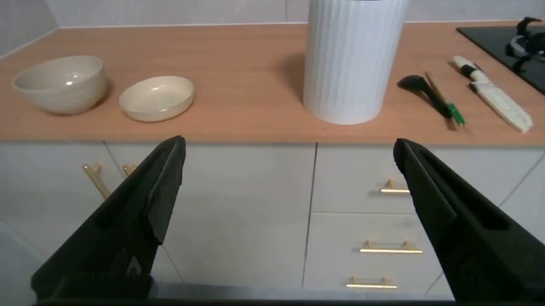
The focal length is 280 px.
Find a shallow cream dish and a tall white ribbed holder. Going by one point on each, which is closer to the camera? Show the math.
Shallow cream dish: pixel (157, 97), depth ~ 53.3 cm
Tall white ribbed holder: pixel (352, 55), depth ~ 38.1 cm
Depths: 38.1 < 53.3
Closer to the camera: tall white ribbed holder
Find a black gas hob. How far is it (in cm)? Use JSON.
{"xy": [511, 38], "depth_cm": 70.9}
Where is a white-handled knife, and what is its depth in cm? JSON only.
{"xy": [493, 90], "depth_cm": 49.7}
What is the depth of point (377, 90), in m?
0.425
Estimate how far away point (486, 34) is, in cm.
73.3
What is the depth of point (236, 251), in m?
0.739
